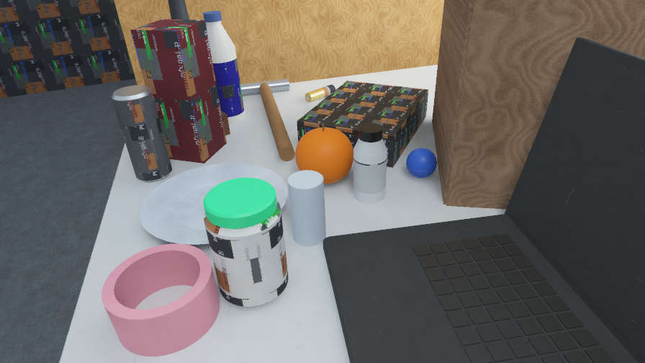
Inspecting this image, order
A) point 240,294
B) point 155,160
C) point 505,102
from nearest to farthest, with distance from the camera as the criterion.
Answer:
1. point 240,294
2. point 505,102
3. point 155,160

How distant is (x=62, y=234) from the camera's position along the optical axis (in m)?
1.844

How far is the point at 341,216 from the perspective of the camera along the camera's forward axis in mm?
542

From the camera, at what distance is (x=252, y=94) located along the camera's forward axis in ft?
3.060

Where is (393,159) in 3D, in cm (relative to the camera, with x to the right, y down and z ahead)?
(10.6, -3.3, 63.3)

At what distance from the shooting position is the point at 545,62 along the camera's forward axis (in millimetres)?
442

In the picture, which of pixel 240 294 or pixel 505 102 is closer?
pixel 240 294

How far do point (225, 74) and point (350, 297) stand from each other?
0.502 m

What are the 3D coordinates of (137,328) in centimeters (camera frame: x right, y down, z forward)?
(-15.5, 12.3, 35.6)

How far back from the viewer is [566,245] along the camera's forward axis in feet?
1.363

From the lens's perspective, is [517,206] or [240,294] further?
[517,206]

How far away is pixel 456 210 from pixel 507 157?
0.090 meters

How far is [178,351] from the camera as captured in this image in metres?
0.379

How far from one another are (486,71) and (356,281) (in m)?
0.262

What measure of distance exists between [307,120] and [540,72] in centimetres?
33.9

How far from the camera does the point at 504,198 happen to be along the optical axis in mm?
532

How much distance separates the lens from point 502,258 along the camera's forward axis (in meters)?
0.446

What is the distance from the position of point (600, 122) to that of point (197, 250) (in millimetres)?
394

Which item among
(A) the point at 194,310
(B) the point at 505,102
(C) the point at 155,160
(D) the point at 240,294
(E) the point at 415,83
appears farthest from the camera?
(E) the point at 415,83

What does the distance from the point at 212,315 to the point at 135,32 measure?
0.414 metres

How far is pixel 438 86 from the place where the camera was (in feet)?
2.265

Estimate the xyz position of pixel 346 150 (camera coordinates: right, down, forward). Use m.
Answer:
(0.033, -0.041, 0.574)

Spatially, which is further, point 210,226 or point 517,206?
point 517,206
